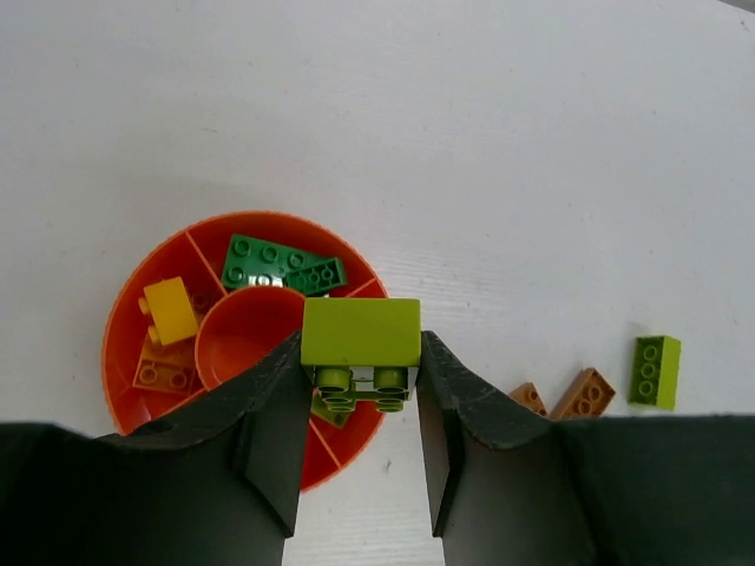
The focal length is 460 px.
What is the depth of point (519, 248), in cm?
40.3
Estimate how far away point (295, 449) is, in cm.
11.3
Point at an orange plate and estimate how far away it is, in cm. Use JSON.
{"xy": [164, 375], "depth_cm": 26.2}
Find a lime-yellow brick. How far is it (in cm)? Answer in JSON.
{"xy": [361, 333], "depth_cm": 11.9}
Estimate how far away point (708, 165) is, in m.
0.492
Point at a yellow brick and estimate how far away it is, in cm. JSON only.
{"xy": [174, 309], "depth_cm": 23.5}
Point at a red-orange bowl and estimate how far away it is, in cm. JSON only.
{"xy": [119, 354], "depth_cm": 22.9}
